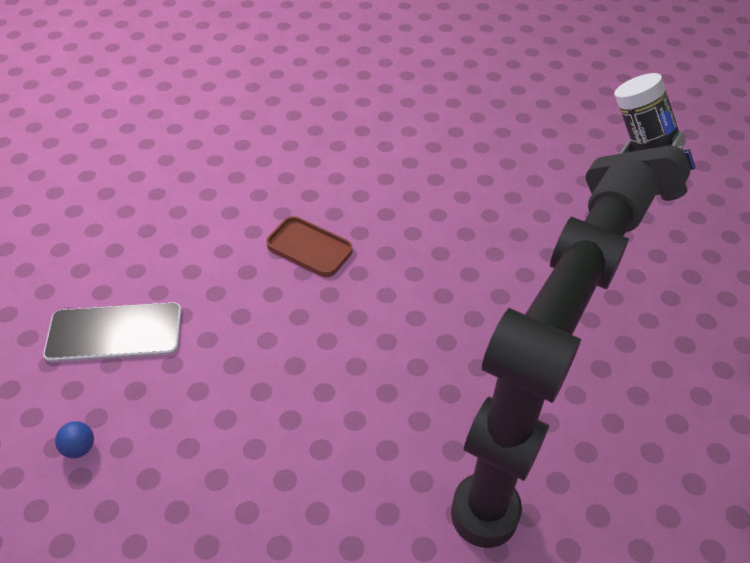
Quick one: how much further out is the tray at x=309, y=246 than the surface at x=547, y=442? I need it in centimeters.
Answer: Compared with the surface at x=547, y=442, the tray at x=309, y=246 is farther from the lens by 18.4 centimeters.
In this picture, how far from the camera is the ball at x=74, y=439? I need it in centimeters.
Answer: The camera's distance to the ball at x=74, y=439 comes out to 82.0 centimeters.
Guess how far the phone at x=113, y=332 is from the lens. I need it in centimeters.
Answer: In camera coordinates, the phone at x=113, y=332 has a depth of 94.5 centimeters.
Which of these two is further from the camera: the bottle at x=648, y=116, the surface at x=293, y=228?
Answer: From the camera's viewpoint, the farther of the bottle at x=648, y=116 and the surface at x=293, y=228 is the surface at x=293, y=228.
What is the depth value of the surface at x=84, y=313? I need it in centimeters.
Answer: The estimated depth of the surface at x=84, y=313 from the camera is 96.4 centimeters.
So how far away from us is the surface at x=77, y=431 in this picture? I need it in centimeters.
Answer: The camera depth at the surface at x=77, y=431 is 82.5 centimeters.
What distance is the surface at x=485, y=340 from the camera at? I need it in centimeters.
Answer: In camera coordinates, the surface at x=485, y=340 has a depth of 95.3 centimeters.
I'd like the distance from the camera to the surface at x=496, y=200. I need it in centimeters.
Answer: The camera sees the surface at x=496, y=200 at a depth of 111.3 centimeters.
